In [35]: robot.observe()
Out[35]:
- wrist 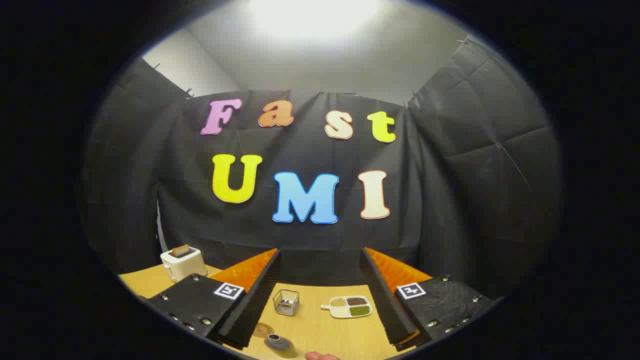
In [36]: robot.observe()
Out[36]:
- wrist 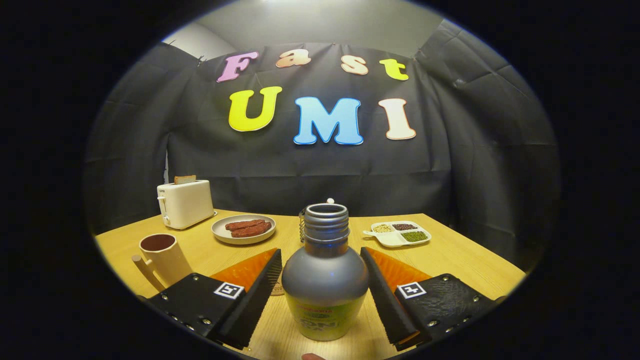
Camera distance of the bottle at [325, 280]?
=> ~87 millimetres
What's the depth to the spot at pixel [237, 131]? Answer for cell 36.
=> ~731 millimetres
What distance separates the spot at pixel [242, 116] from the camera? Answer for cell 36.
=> ~726 millimetres
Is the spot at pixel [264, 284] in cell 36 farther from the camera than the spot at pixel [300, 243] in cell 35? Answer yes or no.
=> no
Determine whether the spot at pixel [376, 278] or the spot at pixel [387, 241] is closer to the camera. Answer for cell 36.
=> the spot at pixel [376, 278]
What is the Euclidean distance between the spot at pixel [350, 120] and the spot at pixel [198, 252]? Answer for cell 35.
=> ~1180 millimetres
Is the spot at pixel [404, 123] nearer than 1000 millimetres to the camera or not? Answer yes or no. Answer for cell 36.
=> yes
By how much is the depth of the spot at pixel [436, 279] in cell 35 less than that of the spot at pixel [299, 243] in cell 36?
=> 295 millimetres
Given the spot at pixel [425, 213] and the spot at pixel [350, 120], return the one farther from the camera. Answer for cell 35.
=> the spot at pixel [350, 120]
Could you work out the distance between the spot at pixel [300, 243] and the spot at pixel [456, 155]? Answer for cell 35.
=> ~902 millimetres
